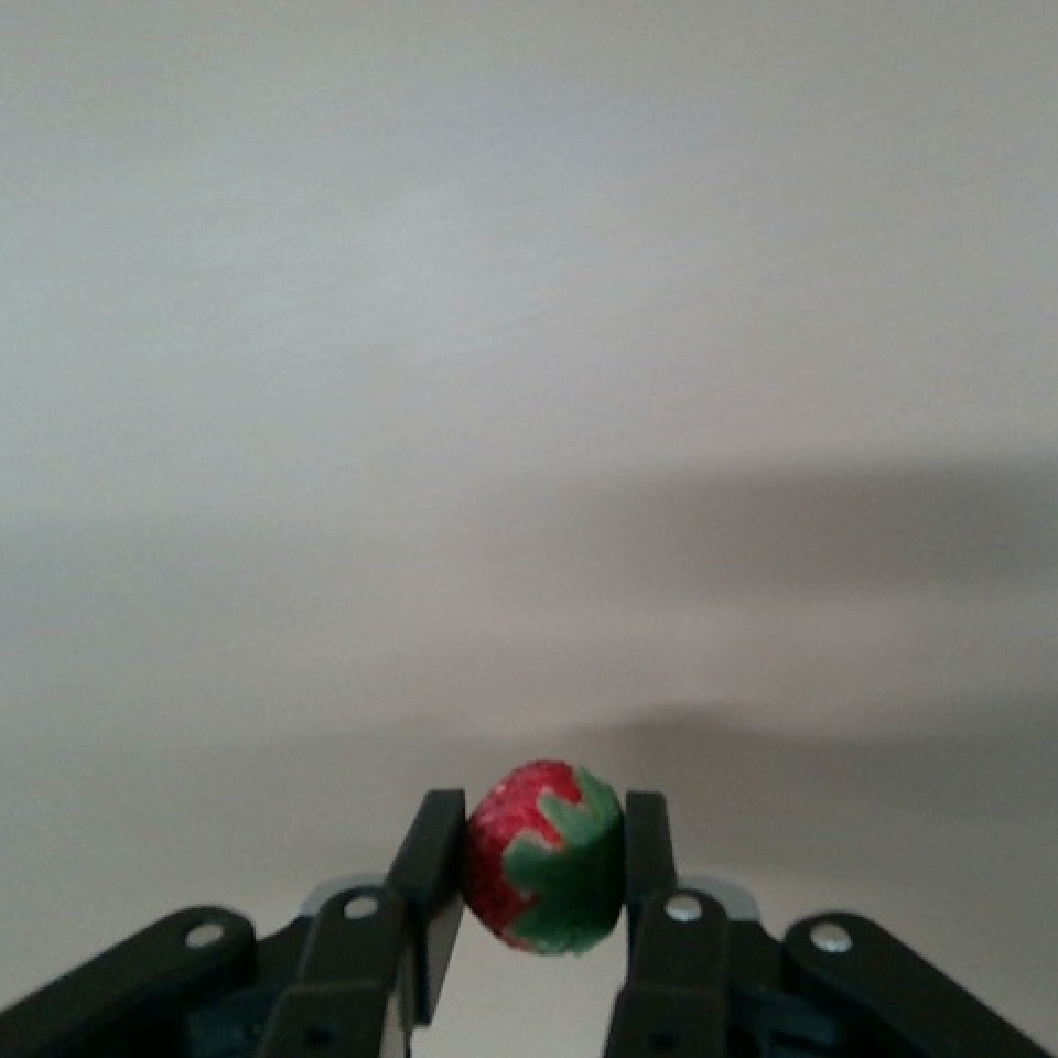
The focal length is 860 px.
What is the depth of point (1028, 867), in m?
0.203
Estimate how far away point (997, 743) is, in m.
0.199
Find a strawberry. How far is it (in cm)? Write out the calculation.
Position in the image: (541, 858)
Edges: (545, 761), (545, 955)
Span in pixels = 955 − 761 = 194 px
Real span ≈ 3.1 cm
Depth = focal length × real span ÷ span in pixels = 860 × 3.1 ÷ 194 = 13.7 cm
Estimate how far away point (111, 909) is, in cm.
23.3
